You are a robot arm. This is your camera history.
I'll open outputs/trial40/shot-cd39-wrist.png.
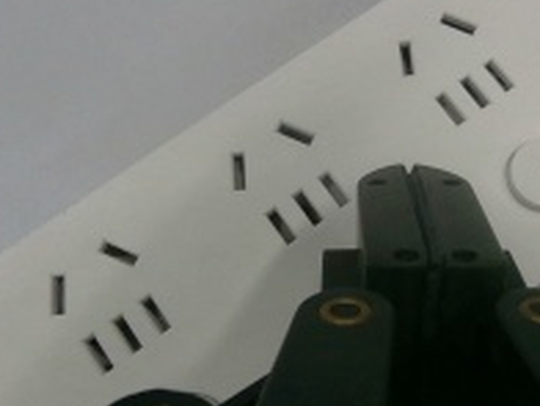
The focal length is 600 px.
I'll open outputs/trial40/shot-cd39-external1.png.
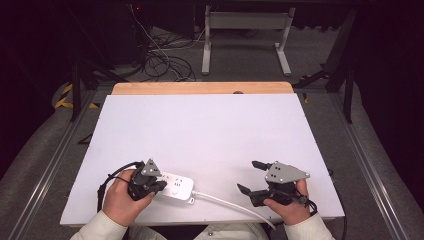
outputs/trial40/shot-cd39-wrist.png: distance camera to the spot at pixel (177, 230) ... 12.1 cm
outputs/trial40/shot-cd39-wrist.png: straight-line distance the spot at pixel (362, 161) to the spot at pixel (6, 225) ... 9.4 cm
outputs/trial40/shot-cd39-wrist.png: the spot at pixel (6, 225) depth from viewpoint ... 16.0 cm
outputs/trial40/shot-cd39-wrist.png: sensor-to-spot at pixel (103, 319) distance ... 11.8 cm
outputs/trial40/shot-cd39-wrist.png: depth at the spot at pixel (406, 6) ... 12.7 cm
